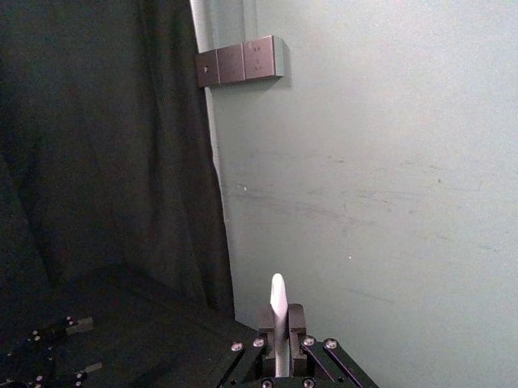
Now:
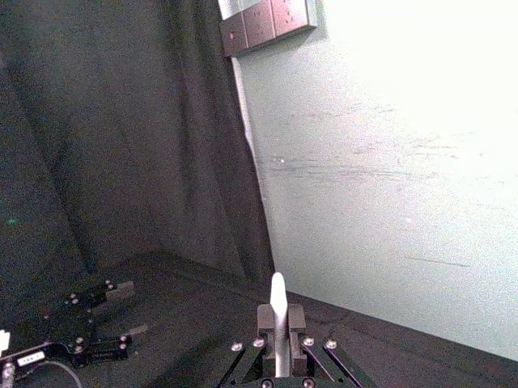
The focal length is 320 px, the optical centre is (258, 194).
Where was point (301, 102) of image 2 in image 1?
[265, 139]
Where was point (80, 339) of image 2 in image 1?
[40, 377]
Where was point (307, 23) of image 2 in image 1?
[274, 73]
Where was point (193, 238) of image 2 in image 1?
[156, 254]
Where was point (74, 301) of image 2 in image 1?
[36, 338]
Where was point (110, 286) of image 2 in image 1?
[70, 322]
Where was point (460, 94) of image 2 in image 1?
[398, 159]
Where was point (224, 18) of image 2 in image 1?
[200, 51]
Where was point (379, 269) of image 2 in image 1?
[323, 297]
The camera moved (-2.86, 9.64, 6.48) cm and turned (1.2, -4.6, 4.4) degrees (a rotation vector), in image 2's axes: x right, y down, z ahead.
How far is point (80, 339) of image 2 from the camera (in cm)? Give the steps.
In image 1: (40, 377)
Lens distortion: small
Corrected for the turn = (40, 377) rotated by (-1.2, 4.6, -4.4) degrees = (87, 392)
Shift in y = 392 - 339 = 53 px
Pixels from centre = 392 - 194 = 198 px
Depth = (focal length * move down - pixels from centre * move ahead) / shift = (320 * 9.64 - 198 * 6.48) / 53 = (3084.8 - 1283.04) / 53 = 1801.76 / 53 = 34.0 cm
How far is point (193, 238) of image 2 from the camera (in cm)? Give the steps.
In image 1: (156, 254)
Lens distortion: small
Corrected for the turn = (156, 254) rotated by (-1.2, 4.6, -4.4) degrees = (188, 266)
Shift in y = 266 - 238 = 28 px
Pixels from centre = 266 - 194 = 72 px
Depth = (focal length * move down - pixels from centre * move ahead) / shift = (320 * 9.64 - 72 * 6.48) / 28 = (3084.8 - 466.56) / 28 = 2618.24 / 28 = 93.5 cm
